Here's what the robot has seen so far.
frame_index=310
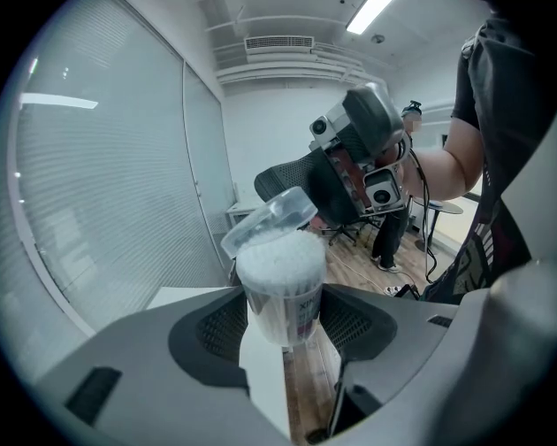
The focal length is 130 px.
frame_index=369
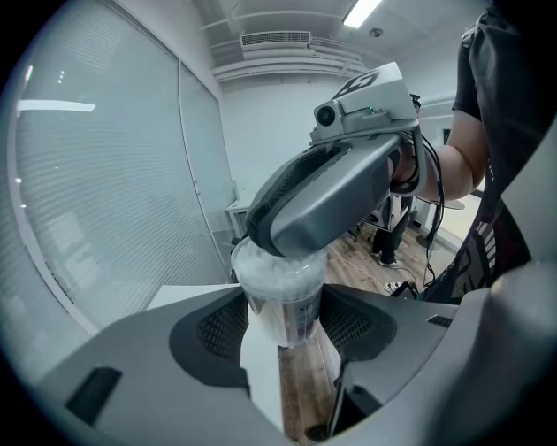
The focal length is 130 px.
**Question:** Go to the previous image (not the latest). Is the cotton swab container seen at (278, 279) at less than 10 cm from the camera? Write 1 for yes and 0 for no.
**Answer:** 1

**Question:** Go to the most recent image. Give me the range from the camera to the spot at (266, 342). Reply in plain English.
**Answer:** About 30.8 cm.

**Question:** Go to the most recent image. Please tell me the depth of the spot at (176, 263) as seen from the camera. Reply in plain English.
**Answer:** Roughly 69.7 cm from the viewpoint.

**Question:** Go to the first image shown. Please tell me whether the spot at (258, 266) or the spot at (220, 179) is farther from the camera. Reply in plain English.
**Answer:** I think the spot at (220, 179).

